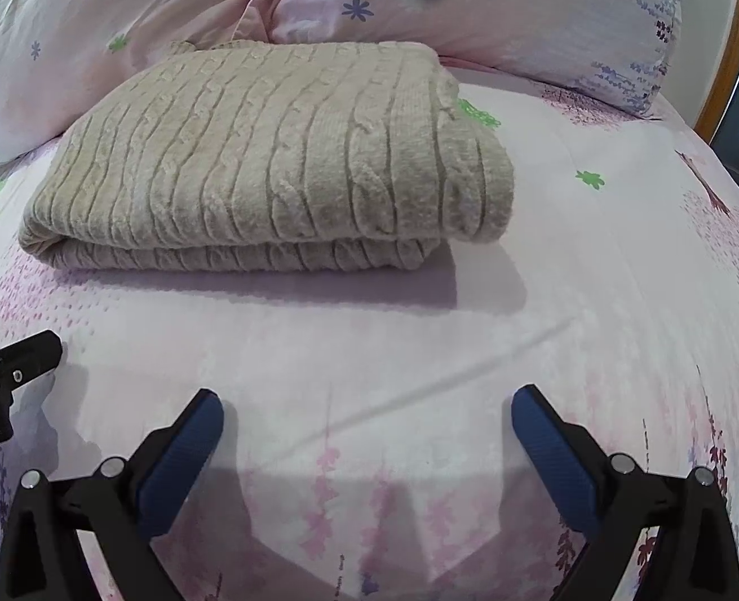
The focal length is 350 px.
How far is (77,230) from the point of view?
4.42 inches

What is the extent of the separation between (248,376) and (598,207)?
0.206 meters

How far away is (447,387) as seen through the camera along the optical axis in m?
0.113

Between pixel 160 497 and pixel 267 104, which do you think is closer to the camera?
pixel 160 497

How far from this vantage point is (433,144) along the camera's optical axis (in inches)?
3.72

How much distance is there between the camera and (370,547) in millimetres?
84

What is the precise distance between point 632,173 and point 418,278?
8.45 inches

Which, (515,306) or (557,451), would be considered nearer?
(557,451)

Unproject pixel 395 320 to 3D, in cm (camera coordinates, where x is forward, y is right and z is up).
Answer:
(12.8, 1.0, -0.7)

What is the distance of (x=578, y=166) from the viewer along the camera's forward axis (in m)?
0.194

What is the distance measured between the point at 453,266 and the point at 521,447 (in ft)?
0.254

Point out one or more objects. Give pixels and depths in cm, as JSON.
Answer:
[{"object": "sheet", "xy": [596, 296], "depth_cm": 13.4}]

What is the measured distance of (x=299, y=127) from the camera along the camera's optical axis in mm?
105

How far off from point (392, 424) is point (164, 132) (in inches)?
5.65

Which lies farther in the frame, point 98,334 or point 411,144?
point 98,334

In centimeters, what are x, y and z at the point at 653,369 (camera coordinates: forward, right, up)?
(11.2, 12.4, -3.0)

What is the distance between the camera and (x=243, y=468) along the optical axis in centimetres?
9.7

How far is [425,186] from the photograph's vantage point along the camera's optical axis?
0.098 meters
